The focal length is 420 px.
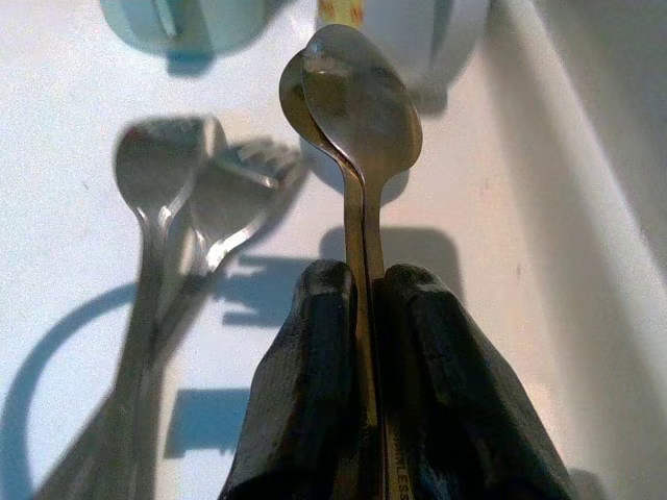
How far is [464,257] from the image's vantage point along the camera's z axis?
139mm

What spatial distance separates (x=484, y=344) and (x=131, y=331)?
8.9 centimetres

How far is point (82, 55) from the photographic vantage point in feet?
0.595

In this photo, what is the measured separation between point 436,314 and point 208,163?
0.313 feet

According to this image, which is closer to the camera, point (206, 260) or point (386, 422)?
point (386, 422)

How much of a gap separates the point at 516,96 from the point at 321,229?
0.317 feet

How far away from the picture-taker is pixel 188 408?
105 millimetres

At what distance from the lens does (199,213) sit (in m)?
0.132

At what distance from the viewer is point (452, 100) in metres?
0.185

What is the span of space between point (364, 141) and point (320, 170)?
0.028 m

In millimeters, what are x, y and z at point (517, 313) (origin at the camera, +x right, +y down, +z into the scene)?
(57, 21, 129)

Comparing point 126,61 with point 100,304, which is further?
point 126,61

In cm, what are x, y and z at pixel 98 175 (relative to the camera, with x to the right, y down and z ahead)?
(-7.9, -2.4, 14.3)

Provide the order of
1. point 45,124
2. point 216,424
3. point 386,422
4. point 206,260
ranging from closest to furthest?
point 386,422, point 216,424, point 206,260, point 45,124

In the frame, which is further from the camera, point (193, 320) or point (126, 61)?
point (126, 61)

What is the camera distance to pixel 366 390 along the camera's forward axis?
0.081 m

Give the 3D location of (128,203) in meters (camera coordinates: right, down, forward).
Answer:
(-0.064, -0.013, 0.133)

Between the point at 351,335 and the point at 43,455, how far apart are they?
78mm

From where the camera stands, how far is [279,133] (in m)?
0.165

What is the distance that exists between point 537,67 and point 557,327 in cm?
10.1

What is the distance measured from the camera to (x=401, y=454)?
74 millimetres

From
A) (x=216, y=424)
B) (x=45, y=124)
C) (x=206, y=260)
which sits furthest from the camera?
(x=45, y=124)

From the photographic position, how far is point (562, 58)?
153mm
